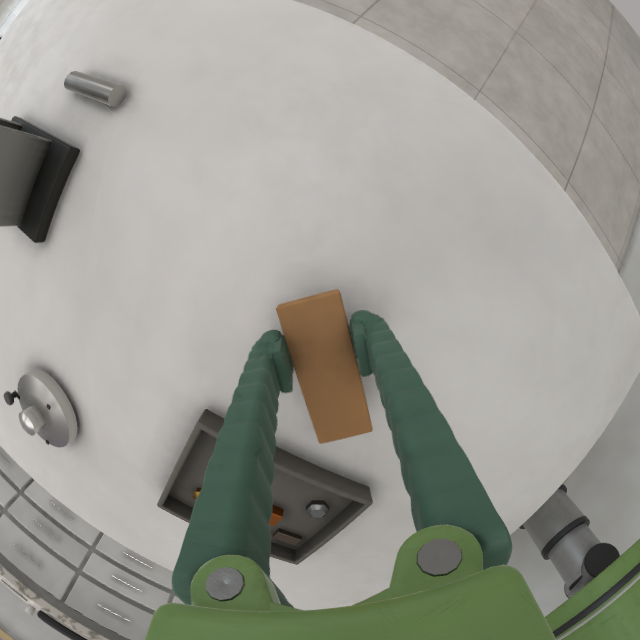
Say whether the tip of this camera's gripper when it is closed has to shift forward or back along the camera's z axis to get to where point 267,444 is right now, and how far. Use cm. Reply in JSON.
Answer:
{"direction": "back", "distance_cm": 10.7}

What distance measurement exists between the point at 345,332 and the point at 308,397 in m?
0.063

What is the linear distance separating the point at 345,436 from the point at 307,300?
0.413 ft

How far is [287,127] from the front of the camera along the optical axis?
0.231 metres

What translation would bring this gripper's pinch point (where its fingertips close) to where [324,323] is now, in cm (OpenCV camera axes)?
(0.3, -1.9, -0.8)

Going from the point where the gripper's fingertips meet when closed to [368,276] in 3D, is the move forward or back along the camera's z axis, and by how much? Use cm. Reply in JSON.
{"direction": "forward", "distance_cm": 3.4}

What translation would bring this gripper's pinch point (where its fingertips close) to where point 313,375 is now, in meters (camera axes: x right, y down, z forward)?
(-0.006, 0.023, 0.002)

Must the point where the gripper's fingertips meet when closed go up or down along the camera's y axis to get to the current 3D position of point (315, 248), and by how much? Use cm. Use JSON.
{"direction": "up", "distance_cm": 8.5}

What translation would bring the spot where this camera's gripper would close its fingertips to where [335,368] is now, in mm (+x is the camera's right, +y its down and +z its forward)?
(12, 17, 1)

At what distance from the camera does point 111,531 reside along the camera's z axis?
14.45 inches

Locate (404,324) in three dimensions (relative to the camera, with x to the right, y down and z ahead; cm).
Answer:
(8.1, 0.4, 27.9)

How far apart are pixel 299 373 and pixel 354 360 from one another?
4.5 cm

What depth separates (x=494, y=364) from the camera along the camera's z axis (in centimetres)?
29.3

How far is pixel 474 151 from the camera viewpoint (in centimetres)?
23.7

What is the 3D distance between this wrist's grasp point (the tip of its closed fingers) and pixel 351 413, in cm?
6.5

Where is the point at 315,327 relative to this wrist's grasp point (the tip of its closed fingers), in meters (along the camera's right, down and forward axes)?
(-0.004, -0.015, -0.007)

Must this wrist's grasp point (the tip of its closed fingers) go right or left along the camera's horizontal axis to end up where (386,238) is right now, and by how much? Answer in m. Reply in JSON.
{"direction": "right", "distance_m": 0.059}

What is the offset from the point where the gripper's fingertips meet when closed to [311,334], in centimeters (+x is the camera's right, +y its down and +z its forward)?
(-0.7, -1.0, -0.6)

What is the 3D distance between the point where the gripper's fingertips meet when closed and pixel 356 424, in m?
0.078

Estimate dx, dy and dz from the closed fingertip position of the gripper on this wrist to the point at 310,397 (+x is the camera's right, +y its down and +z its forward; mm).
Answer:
(-8, 43, 7)
